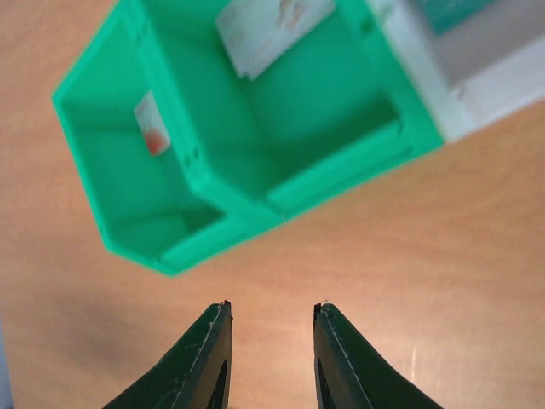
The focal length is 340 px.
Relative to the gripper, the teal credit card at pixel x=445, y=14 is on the right.
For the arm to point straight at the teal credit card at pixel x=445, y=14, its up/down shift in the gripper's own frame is 8.6 centimetres up.
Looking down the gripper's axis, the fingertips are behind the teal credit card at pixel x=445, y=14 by 14.6 centimetres.
